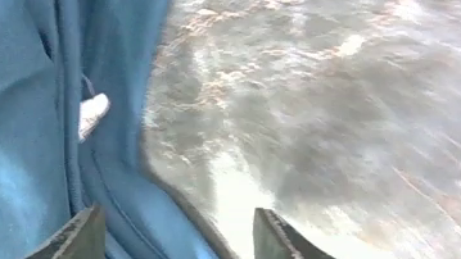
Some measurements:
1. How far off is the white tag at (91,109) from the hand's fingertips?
Something like 5.1cm.
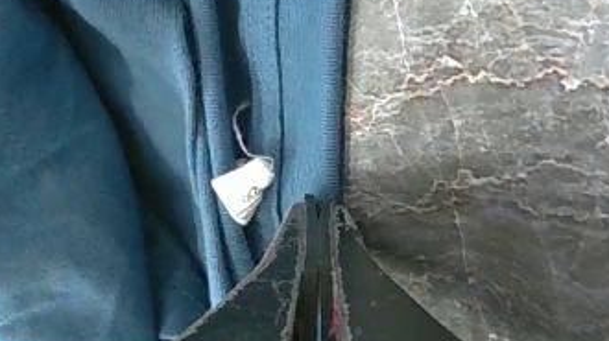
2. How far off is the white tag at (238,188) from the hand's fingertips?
Something like 1.9cm.
